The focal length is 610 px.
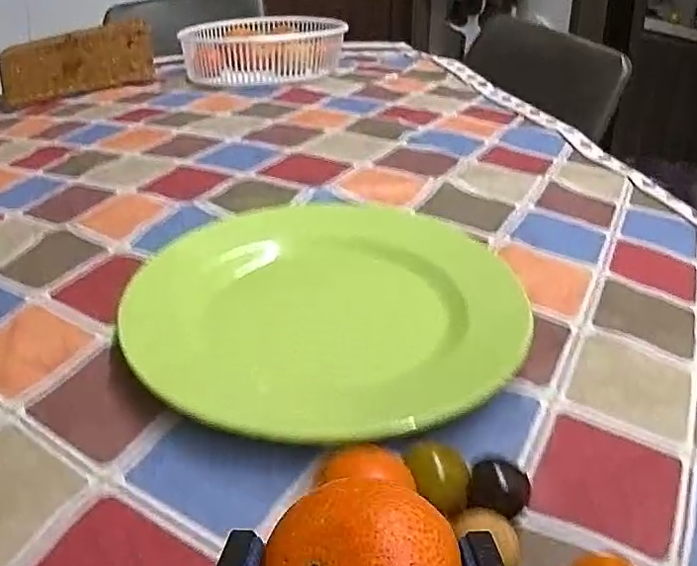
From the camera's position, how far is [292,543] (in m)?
0.100

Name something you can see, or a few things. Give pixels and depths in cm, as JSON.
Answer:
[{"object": "empty green plate", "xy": [327, 325], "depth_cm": 32.5}, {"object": "white basket", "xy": [263, 48], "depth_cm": 82.7}, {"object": "woven box", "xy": [75, 63], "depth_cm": 84.8}]

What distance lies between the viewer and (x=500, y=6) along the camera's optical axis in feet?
6.571

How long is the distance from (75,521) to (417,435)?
5.95 inches

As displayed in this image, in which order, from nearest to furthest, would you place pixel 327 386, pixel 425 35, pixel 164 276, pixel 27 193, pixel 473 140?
pixel 327 386 < pixel 164 276 < pixel 27 193 < pixel 473 140 < pixel 425 35

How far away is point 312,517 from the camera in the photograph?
103mm

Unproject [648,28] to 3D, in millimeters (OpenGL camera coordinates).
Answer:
(1043, 959, -1861)

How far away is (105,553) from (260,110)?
0.602 metres

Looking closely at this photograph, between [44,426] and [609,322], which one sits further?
[609,322]

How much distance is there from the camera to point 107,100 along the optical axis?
32.28 inches

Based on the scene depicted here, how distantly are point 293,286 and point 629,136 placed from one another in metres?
2.085

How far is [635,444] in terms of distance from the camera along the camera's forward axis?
0.257 meters

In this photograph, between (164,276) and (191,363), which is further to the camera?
(164,276)

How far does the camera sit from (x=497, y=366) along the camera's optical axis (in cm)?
27.5

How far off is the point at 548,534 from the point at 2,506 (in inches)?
9.04

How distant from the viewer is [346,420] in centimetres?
24.5

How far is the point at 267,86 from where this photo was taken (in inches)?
32.73

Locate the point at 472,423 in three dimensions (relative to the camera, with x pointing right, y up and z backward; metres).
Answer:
(0.057, -0.063, -0.268)
